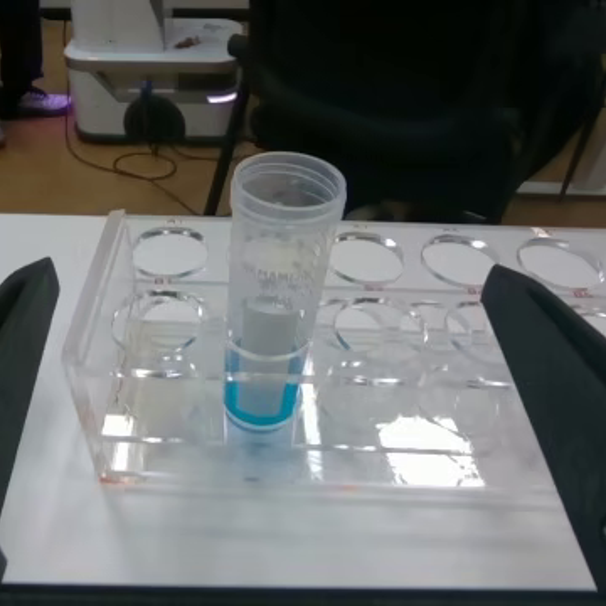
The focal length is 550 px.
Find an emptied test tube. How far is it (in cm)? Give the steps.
Position in the image: (287, 184)
Opposite edges: (229, 291), (320, 294)
Size in pixels = √((320 - 229)² + (294 - 291)²) = 91 px
Real size ≈ 2.6 cm
Distance from the camera = focal length × real size / size in pixels = 550 × 2.6 / 91 = 15.7 cm
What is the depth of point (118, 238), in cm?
20.7
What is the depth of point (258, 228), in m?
0.14
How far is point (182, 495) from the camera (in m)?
0.20
